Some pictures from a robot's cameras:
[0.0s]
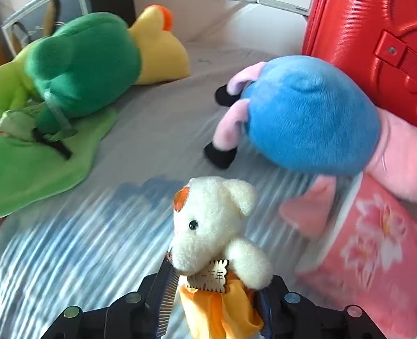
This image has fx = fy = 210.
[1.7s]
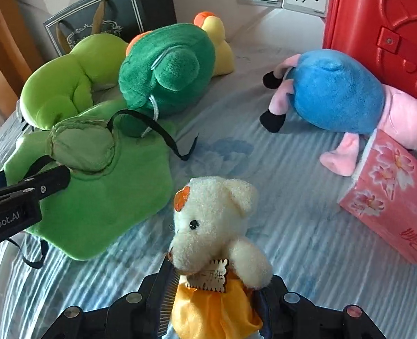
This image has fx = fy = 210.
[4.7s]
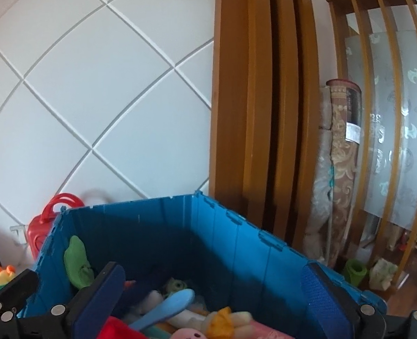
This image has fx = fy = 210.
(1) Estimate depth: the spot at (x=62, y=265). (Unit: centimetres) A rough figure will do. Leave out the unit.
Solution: 31
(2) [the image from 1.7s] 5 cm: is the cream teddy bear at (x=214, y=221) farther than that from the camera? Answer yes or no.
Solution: Yes
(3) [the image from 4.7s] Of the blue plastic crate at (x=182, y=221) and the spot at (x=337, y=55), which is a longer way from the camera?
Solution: spot at (x=337, y=55)
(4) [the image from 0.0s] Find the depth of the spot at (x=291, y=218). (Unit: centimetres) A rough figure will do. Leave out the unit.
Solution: 15
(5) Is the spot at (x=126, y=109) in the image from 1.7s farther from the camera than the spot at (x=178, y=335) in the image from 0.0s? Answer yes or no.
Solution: Yes
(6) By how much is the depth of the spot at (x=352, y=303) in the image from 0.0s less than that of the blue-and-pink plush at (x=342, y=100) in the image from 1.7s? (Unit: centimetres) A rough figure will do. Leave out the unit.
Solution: 7
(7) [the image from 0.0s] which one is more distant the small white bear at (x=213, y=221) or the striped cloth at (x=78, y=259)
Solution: striped cloth
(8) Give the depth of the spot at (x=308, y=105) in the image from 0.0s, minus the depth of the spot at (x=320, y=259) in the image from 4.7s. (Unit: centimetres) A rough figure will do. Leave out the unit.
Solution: -86
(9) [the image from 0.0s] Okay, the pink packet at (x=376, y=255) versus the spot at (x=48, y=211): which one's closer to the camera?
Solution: pink packet at (x=376, y=255)
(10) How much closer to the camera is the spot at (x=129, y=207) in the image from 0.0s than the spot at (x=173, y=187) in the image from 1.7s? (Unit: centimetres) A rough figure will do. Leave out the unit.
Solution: 4
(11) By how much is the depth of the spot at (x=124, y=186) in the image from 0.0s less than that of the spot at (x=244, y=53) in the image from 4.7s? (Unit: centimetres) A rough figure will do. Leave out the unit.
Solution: 55
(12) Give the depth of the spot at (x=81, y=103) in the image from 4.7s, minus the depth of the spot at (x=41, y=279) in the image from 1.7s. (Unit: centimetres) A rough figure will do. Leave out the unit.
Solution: 49
